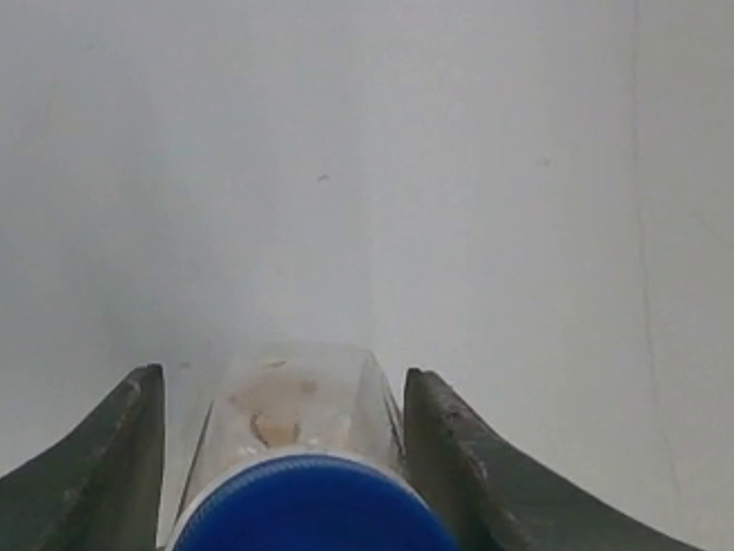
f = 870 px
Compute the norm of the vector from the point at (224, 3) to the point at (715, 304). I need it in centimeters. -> 23.4
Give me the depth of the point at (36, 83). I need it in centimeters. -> 35.3
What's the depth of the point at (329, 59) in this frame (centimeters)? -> 36.3
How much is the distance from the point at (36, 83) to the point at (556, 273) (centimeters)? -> 22.6
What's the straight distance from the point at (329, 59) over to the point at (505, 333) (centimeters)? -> 13.3
